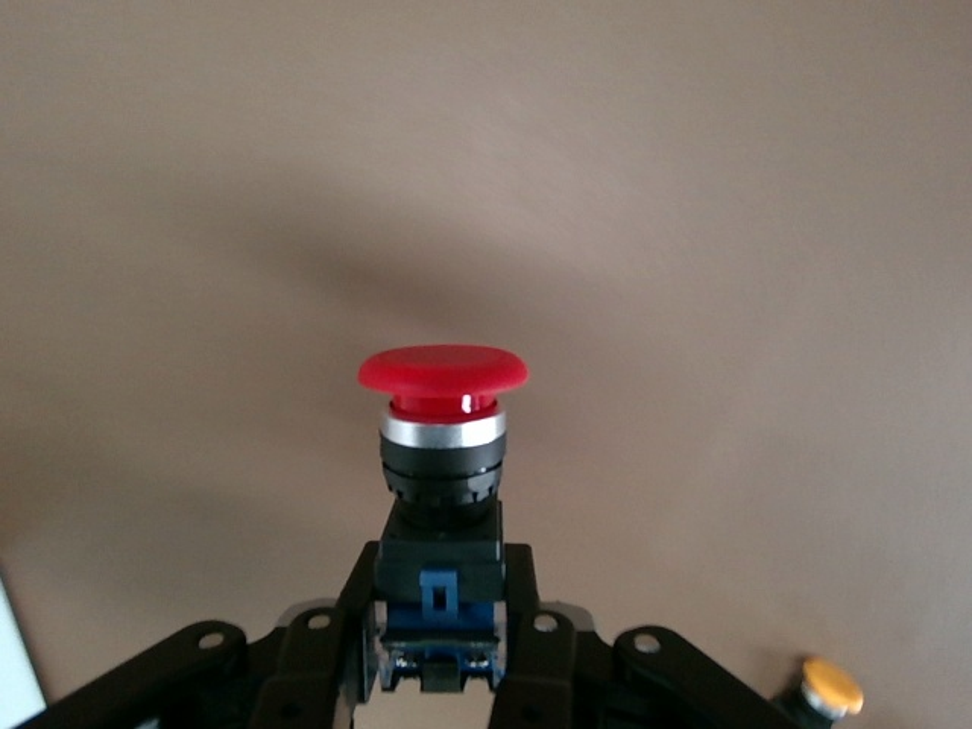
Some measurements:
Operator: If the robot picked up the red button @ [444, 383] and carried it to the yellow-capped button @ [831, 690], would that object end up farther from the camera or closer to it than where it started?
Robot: farther
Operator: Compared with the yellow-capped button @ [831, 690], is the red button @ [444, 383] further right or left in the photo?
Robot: left
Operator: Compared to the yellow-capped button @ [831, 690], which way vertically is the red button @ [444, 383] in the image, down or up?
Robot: up
